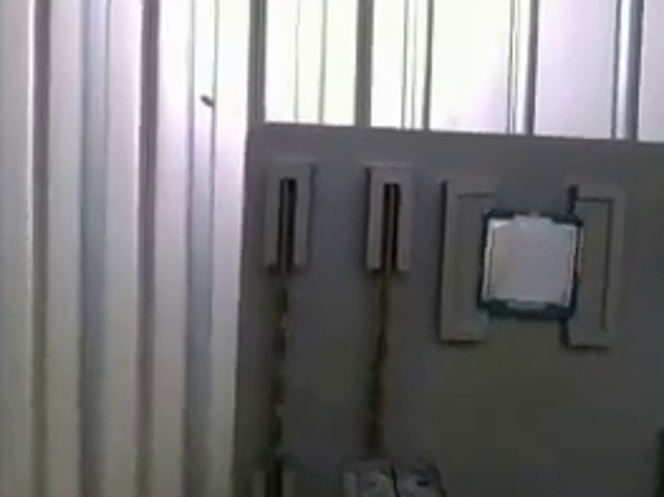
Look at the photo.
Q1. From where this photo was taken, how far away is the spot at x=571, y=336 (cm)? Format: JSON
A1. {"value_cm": 36.6}

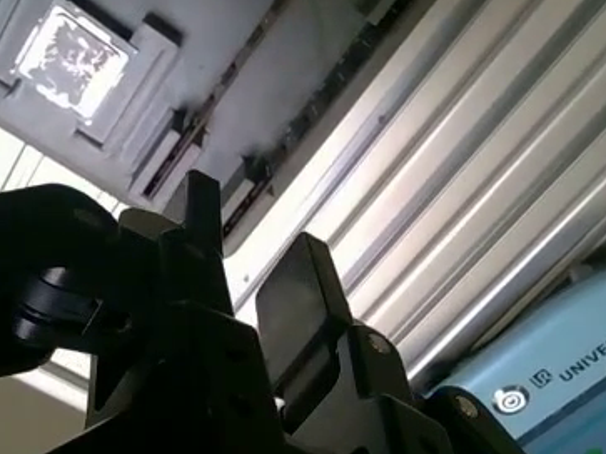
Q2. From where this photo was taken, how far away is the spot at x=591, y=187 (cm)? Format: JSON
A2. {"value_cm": 31.6}

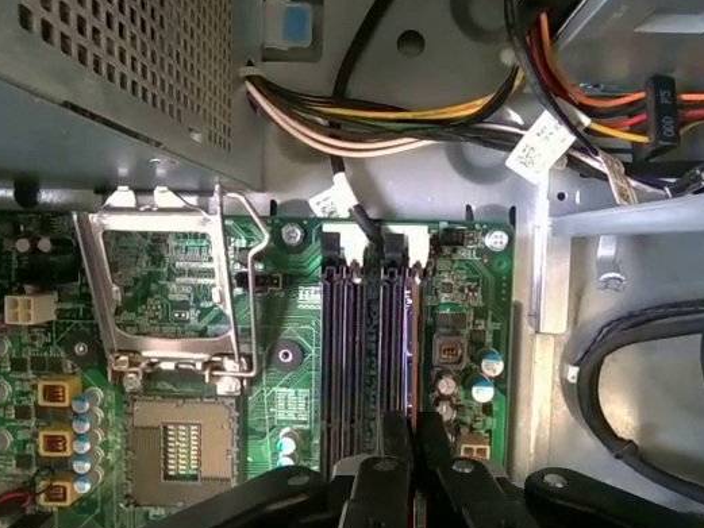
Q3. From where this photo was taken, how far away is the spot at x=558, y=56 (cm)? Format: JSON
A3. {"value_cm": 15.0}

